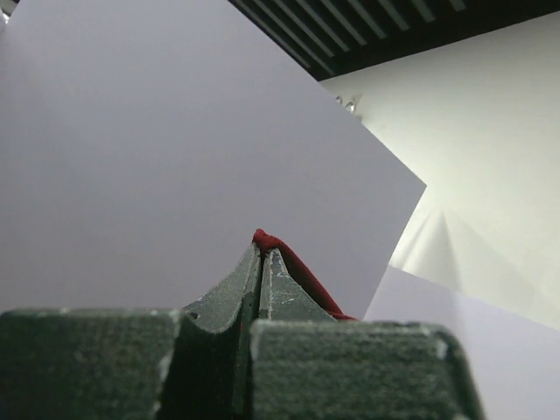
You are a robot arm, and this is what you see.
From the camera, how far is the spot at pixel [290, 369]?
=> About 3.0 centimetres.
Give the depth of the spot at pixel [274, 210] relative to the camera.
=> About 91.5 centimetres.
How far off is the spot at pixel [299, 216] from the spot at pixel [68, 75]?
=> About 61.8 centimetres.
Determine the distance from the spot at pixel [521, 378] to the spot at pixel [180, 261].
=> About 77.1 centimetres.
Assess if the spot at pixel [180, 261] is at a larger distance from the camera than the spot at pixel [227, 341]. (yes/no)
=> Yes.
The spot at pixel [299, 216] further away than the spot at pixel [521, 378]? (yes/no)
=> Yes.
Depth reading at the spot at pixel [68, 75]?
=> About 66.6 centimetres.
